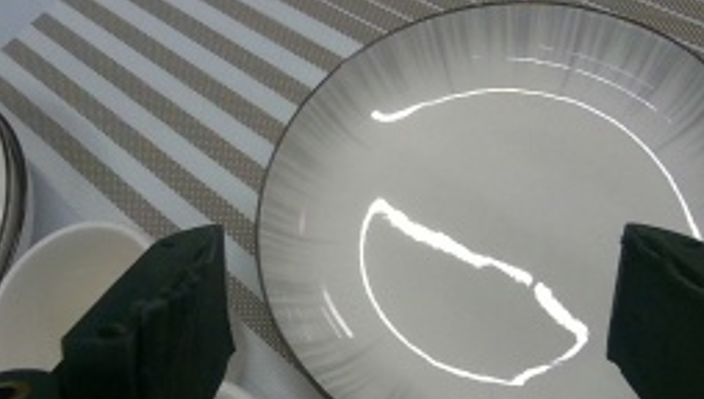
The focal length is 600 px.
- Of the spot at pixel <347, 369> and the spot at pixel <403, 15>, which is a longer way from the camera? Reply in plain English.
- The spot at pixel <403, 15> is further away.
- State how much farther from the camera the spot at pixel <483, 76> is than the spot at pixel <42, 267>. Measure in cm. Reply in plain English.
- It's 6cm farther away.
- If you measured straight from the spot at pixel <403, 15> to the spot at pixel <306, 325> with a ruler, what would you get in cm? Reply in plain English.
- Approximately 17cm.
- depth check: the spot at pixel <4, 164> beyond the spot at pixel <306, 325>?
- yes
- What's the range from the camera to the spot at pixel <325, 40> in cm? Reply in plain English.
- I'd estimate 30cm.
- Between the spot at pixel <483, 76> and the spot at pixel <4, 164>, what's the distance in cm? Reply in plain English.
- Looks like 22cm.
